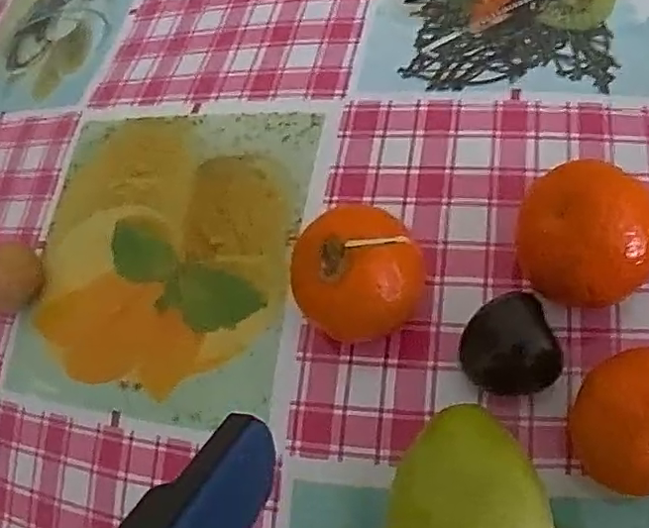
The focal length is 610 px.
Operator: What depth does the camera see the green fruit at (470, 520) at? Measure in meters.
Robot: 0.119 meters.
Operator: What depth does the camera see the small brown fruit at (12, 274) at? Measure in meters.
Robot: 0.204 meters.
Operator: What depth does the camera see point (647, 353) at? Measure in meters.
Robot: 0.128 meters.
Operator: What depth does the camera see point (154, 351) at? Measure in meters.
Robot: 0.195 meters.
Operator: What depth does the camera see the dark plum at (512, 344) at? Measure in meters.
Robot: 0.145 meters.
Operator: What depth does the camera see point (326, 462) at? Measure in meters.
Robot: 0.165 meters.
